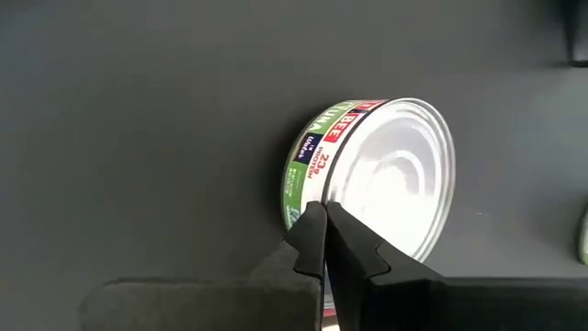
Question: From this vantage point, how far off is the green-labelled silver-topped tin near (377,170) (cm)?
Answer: 13.1 centimetres.

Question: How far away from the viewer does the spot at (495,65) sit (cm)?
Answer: 20.4 centimetres.

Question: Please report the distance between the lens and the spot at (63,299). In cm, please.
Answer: 11.7 centimetres.

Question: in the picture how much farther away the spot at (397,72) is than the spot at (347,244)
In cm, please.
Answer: 9.5 centimetres.

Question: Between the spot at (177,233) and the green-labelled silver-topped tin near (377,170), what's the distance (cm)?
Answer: 9.2 centimetres.

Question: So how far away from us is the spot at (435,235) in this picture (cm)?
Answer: 15.8 centimetres.

